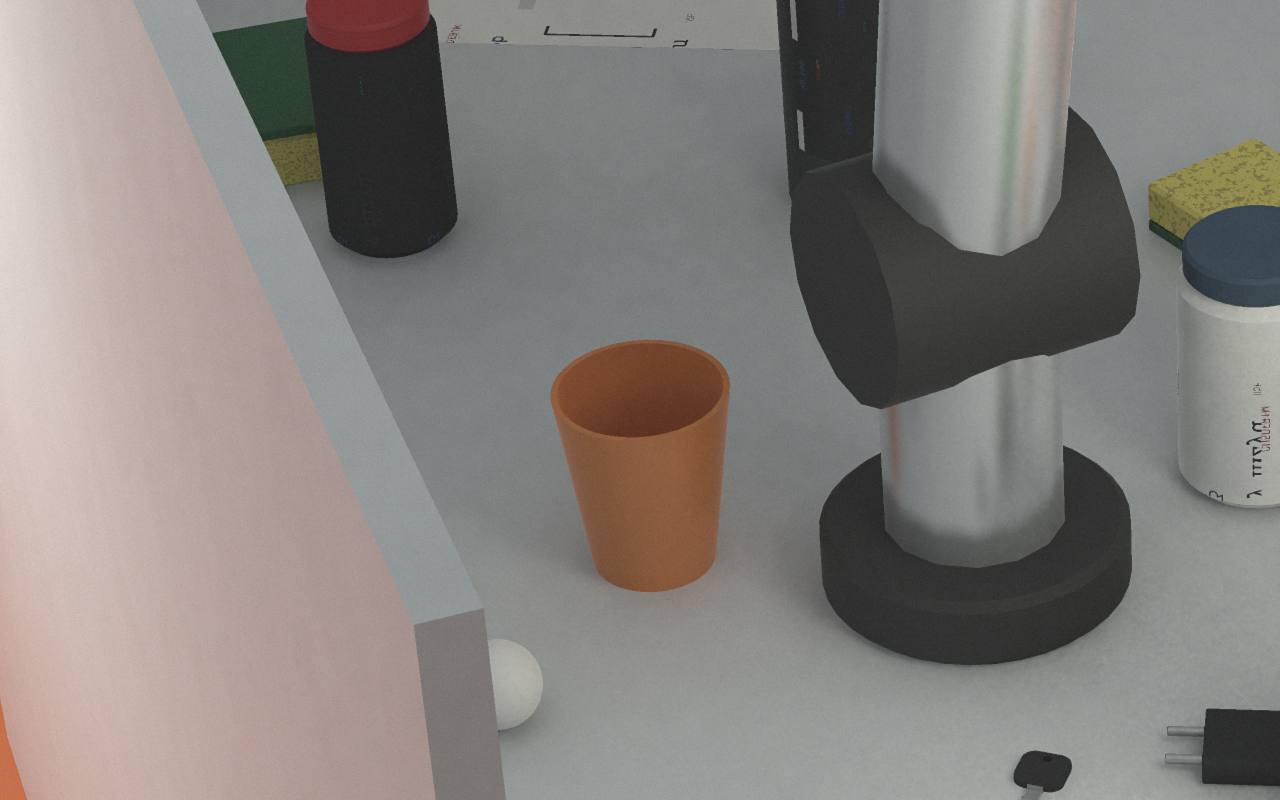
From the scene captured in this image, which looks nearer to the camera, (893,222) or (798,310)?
(893,222)

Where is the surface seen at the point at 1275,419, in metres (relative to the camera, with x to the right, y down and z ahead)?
(0.287, 0.009, 2.137)

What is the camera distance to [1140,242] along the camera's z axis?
2366 mm

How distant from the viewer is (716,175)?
244.9 cm

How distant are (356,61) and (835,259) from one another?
0.396 m

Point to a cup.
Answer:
(646, 458)

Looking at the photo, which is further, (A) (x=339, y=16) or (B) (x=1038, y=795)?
(A) (x=339, y=16)

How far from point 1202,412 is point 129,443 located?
506mm

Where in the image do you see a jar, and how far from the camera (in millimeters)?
(381, 124), 2355 millimeters

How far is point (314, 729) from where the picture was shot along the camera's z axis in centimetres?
156.2

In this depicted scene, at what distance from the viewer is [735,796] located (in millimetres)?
2027

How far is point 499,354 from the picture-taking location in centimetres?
232.5

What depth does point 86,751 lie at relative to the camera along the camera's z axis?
101.71 inches

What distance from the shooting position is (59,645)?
2601 mm

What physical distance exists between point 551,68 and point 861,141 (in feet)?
0.829

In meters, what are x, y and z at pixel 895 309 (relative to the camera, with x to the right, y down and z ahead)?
(0.107, -0.038, 1.982)

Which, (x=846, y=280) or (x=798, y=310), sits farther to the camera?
(x=798, y=310)

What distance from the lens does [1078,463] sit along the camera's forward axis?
7.058ft

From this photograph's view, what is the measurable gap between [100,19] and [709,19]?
91.3 centimetres
